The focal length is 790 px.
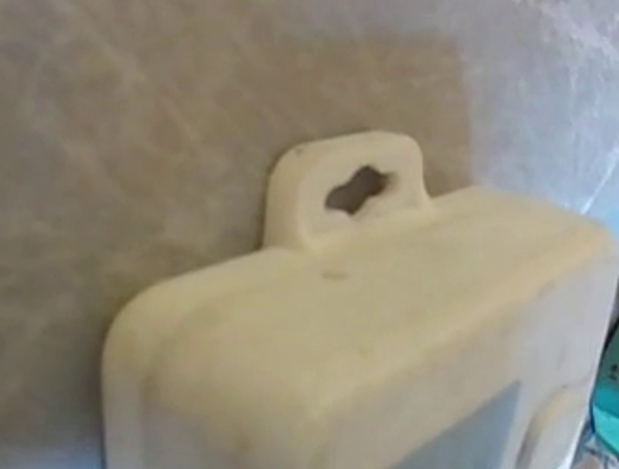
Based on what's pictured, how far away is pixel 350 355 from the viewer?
76 mm

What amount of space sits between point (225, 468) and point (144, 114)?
0.122ft

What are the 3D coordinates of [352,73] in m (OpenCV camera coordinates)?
(0.006, -0.021, 0.104)

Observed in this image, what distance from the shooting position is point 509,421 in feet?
0.329

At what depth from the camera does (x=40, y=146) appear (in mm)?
73

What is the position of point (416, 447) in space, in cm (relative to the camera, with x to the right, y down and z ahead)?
(1.2, 2.3, 8.3)

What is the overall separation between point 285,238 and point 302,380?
2.8cm

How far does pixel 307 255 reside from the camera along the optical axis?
0.310 ft

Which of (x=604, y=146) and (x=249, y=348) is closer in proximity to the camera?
(x=249, y=348)

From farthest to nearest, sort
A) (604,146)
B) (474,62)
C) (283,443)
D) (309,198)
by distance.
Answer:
(604,146)
(474,62)
(309,198)
(283,443)

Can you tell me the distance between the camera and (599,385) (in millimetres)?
217

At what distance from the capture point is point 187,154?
0.286 ft

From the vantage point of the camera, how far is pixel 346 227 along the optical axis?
4.00 inches

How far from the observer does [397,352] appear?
78mm

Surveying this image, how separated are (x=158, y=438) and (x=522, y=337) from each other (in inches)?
1.83

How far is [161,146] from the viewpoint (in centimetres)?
8.4

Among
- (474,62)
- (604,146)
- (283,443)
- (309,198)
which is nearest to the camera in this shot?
(283,443)

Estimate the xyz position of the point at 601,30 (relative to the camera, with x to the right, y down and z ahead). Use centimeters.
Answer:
(6.7, -4.6, 16.4)

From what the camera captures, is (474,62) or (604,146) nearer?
(474,62)

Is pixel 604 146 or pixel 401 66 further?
pixel 604 146

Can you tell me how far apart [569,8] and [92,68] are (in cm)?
11.0

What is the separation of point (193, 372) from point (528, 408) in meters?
0.052
